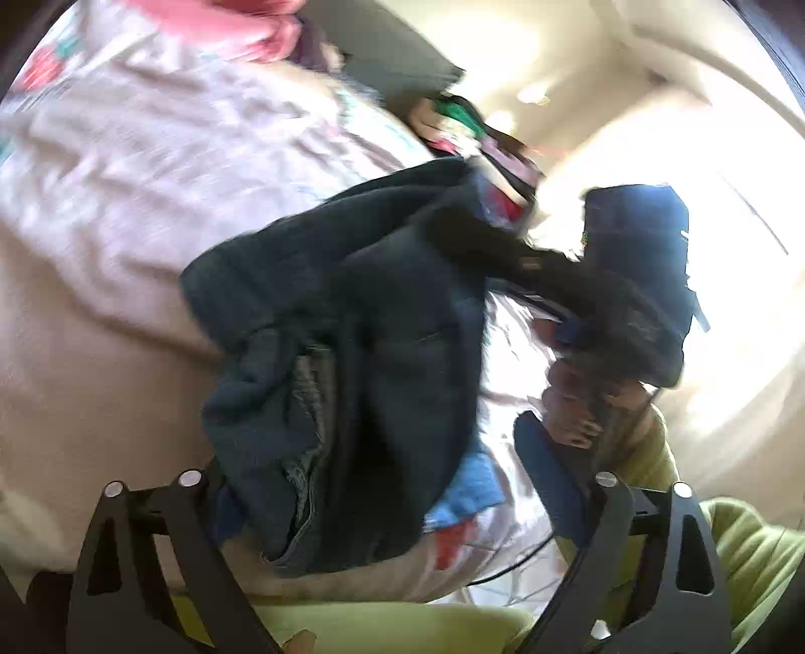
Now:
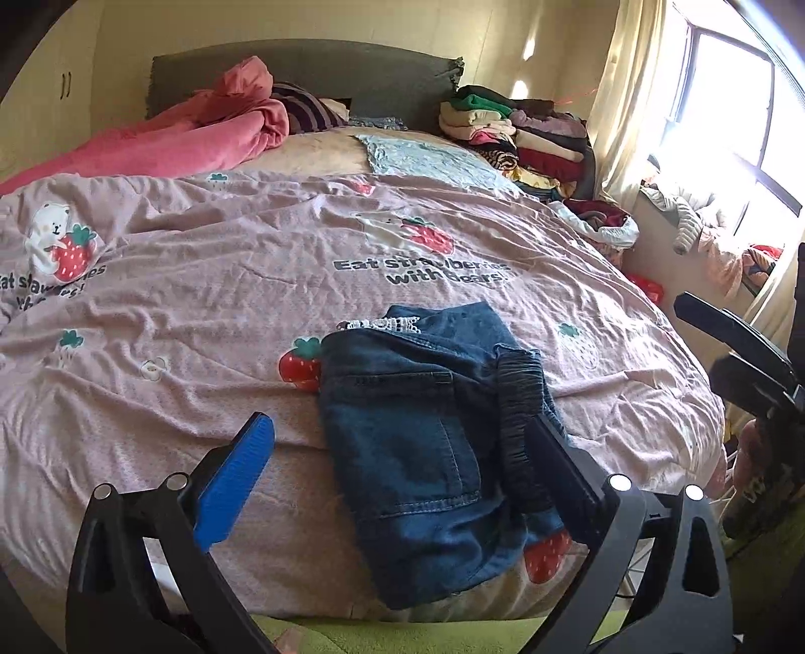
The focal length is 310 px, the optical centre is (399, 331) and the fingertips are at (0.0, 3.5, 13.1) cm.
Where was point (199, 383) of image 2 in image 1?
[123, 248]
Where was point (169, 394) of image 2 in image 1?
[81, 248]
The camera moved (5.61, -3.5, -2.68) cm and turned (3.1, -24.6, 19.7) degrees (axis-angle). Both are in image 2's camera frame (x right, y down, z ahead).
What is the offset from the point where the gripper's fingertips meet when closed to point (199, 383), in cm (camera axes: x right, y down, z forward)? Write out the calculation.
In image 1: (123, 248)
Lens distortion: too large to triangulate
Depth ≈ 20.2 cm
Right of the camera ≈ -15.5 cm
Down from the camera ≈ 4.1 cm
Offset = (right, down, depth) - fingertips = (-15.5, 4.1, 20.2) - (0.0, 3.5, 13.1) = (-15.5, 0.6, 7.1) cm
Is that point where the fingertips would close? no
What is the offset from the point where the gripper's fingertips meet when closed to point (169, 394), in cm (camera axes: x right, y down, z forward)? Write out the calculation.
In image 1: (81, 248)
Lens distortion: too large to triangulate
Depth ≈ 18.9 cm
Right of the camera ≈ -18.0 cm
Down from the camera ≈ 4.9 cm
Offset = (right, down, depth) - fingertips = (-18.0, 4.9, 18.9) - (0.0, 3.5, 13.1) = (-18.0, 1.4, 5.8) cm
Is that point where the fingertips would close? no
